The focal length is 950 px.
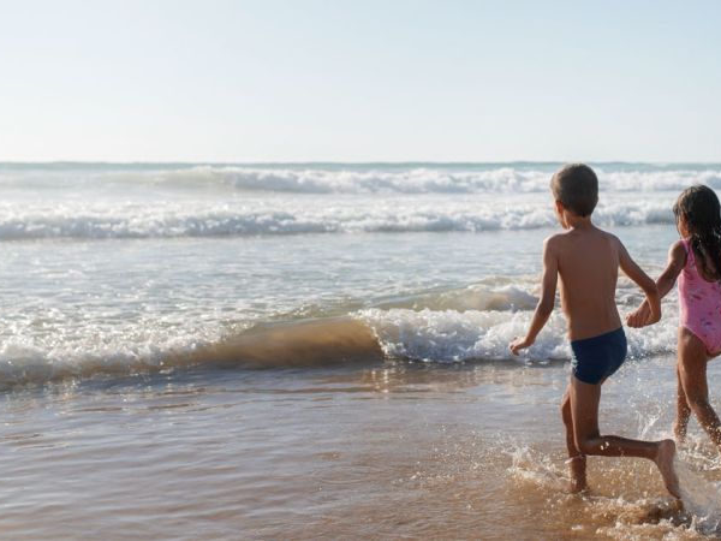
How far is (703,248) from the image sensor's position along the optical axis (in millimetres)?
4685

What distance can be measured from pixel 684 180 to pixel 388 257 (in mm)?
31405

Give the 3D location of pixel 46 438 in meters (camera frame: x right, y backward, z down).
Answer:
(-1.86, -5.59, 0.99)

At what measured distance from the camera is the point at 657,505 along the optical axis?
4.20m

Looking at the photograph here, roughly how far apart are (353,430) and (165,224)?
14.3 metres

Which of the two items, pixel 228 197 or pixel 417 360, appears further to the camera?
pixel 228 197

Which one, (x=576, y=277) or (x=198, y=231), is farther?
(x=198, y=231)

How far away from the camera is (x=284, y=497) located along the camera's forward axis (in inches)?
179

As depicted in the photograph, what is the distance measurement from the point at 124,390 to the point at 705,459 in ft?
13.1

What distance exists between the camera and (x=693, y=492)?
4.23 m

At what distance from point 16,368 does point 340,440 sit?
3.02 meters

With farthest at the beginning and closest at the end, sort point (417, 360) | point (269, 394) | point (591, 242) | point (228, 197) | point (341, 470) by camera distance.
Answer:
point (228, 197) → point (417, 360) → point (269, 394) → point (341, 470) → point (591, 242)

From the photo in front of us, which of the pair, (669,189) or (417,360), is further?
(669,189)

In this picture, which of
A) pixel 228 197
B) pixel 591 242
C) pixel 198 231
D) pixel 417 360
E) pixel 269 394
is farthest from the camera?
pixel 228 197

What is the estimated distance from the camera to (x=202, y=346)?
7.79m

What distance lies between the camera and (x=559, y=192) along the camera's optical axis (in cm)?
416

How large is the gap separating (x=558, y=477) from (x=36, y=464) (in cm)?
273

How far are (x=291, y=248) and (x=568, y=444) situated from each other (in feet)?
38.8

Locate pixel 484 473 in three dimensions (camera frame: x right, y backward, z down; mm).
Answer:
(644, -4921, 1049)

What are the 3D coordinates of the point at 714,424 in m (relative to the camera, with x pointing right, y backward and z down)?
(1.77, -4.76, 0.77)

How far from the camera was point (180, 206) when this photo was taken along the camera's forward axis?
75.8 feet

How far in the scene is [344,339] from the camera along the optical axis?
26.9ft

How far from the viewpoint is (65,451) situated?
5.30 meters
